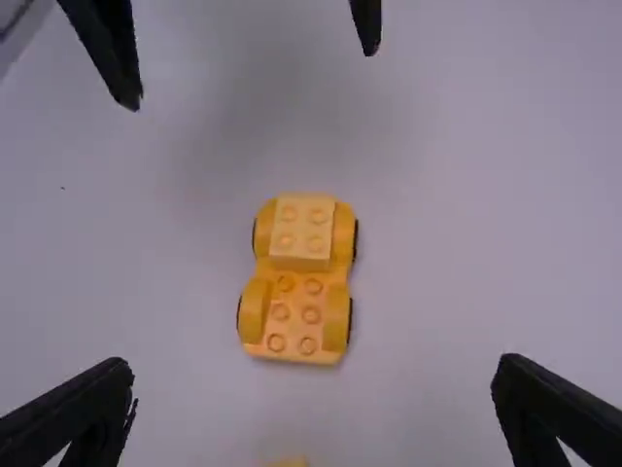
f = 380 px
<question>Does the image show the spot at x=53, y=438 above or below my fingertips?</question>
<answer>The spot at x=53, y=438 appears below the fingertips in the image.</answer>
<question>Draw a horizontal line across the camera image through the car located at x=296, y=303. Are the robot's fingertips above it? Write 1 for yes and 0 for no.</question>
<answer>0.</answer>
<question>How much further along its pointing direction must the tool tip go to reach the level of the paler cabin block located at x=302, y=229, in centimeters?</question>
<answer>The paler cabin block located at x=302, y=229 is 11.4 cm ahead.</answer>
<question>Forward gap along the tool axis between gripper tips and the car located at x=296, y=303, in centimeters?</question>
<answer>Looks like 9.5 cm.</answer>
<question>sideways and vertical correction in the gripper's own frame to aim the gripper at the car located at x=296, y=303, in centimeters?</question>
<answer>To line the gripper up with the car located at x=296, y=303 in its own frame, it should move 0.9 cm to the left and 4.5 cm down.</answer>
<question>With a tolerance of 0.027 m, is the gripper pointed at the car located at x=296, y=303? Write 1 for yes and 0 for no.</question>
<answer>0</answer>
